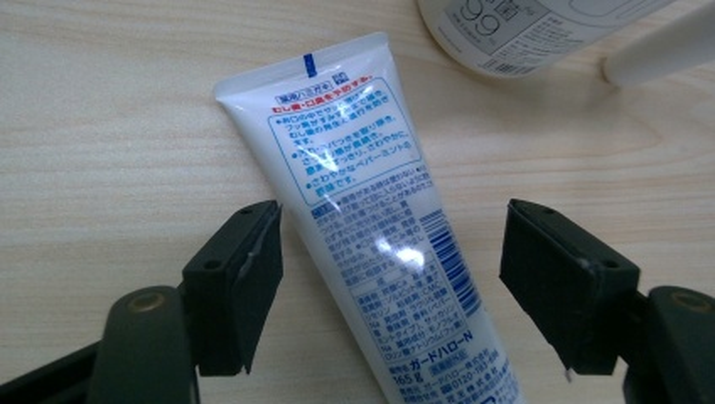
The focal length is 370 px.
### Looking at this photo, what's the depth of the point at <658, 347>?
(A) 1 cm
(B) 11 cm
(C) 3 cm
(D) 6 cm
D

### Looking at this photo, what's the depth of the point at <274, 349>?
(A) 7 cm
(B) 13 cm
B

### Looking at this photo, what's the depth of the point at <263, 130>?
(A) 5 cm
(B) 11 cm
B

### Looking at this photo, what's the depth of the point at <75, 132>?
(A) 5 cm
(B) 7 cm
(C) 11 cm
C

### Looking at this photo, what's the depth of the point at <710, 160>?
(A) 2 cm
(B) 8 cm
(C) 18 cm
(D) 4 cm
C

